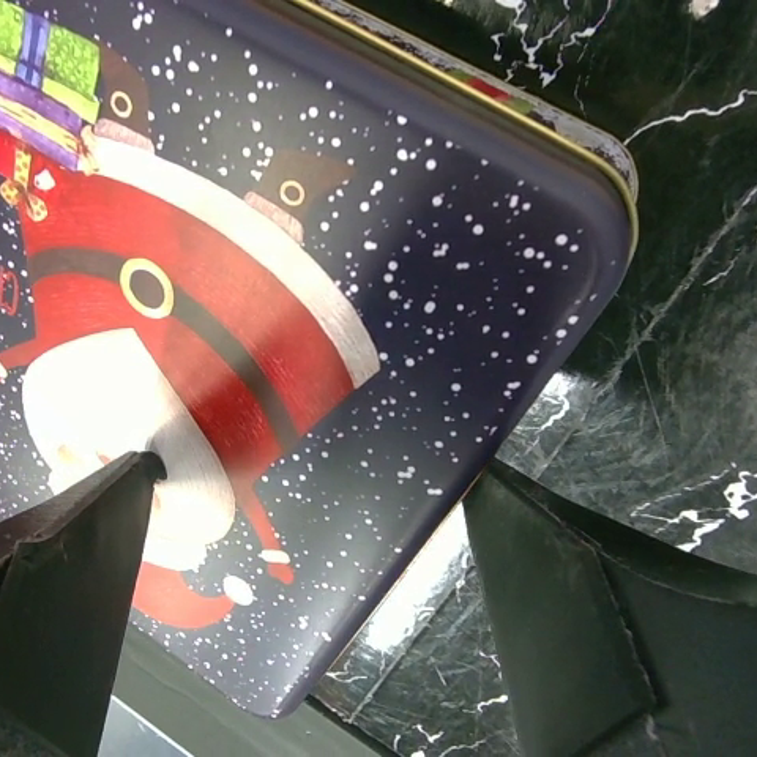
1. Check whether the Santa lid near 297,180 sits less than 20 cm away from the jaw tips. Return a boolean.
True
